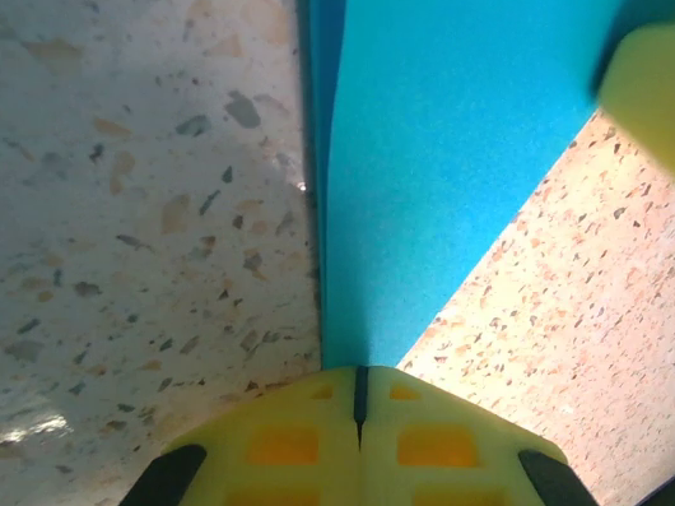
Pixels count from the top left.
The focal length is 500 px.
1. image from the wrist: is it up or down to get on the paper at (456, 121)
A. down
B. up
B
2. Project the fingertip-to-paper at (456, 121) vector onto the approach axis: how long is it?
0.7 centimeters
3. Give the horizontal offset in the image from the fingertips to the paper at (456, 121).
right 1.4 centimeters
